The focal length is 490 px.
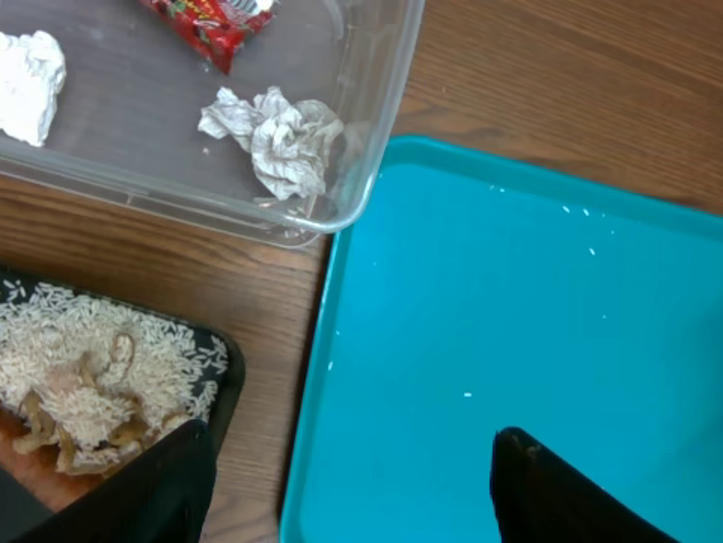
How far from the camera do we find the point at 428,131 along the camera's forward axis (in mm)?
340

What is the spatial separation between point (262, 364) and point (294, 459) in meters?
0.062

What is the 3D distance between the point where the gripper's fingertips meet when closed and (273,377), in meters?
0.228

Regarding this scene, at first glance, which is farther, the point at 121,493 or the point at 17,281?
the point at 17,281

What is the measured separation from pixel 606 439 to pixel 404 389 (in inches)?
6.61

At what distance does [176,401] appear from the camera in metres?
0.294

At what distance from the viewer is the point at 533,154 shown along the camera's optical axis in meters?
0.360

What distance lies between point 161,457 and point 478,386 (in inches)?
11.71

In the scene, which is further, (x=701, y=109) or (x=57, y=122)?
(x=701, y=109)

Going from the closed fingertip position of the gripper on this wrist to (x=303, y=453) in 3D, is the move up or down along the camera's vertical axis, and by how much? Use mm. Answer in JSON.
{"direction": "down", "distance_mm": 82}

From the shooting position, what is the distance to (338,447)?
320 millimetres

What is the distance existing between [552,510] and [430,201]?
280 millimetres

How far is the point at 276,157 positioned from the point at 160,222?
0.087m

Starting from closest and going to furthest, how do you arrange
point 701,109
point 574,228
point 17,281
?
point 17,281, point 574,228, point 701,109

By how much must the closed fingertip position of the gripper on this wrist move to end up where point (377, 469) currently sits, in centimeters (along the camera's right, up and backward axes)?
(1.3, -9.9, -23.2)

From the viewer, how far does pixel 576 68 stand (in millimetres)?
369

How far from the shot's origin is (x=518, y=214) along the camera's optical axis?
35.3 cm

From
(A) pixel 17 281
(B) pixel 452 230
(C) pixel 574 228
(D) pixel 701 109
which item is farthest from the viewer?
(D) pixel 701 109

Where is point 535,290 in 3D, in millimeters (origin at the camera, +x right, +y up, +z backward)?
(126, -14, -356)

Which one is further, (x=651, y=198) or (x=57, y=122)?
(x=651, y=198)

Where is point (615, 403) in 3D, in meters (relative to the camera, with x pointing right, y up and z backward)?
(0.193, -0.100, -0.372)

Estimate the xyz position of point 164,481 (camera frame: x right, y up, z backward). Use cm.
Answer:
(-2.9, -3.1, -7.1)

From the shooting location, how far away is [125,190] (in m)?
0.291

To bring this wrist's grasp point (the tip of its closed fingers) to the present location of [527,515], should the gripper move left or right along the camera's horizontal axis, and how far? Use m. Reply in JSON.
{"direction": "right", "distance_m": 0.029}

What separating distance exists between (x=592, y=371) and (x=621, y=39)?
256 mm

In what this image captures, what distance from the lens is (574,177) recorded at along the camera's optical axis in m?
0.352

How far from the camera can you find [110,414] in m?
0.267
